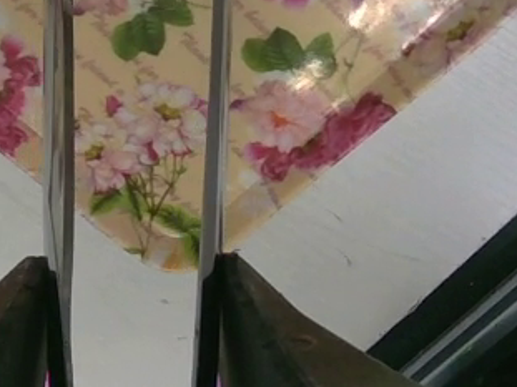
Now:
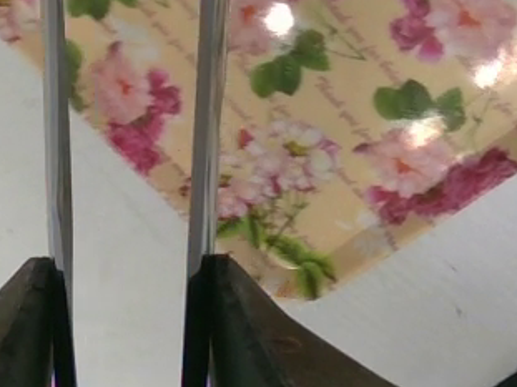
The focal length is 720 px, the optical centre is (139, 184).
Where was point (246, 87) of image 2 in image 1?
[108, 50]
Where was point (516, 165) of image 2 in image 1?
[391, 108]
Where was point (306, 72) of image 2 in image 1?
[170, 28]
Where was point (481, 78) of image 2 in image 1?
[348, 21]
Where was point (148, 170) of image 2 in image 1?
[13, 149]
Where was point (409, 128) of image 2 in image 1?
[282, 80]
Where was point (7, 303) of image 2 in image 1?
on the gripper
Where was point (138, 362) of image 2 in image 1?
hidden
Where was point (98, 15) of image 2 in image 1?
out of view
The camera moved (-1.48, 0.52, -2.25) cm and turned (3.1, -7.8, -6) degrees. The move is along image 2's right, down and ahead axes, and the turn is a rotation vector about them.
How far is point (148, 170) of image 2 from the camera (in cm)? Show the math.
In image 1: (13, 149)
Lens distortion: small
With the camera's turn undone = (13, 149) rotated by (-3.1, 7.8, 6) degrees = (114, 181)
Shift in x = 114 - 148 = -34 px
Pixels from centre = 114 - 139 = -25 px
Depth = (focal length * move right - pixels from centre * move ahead) / shift = (720 * (-1.48) - (-25) * (-2.25)) / (-34) = (-1065.6 - 56.25) / (-34) = -1121.85 / (-34) = 33.0 cm
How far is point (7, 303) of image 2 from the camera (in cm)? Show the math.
In image 1: it moves with the camera, so can't triangulate
Depth ~ 11.4 cm
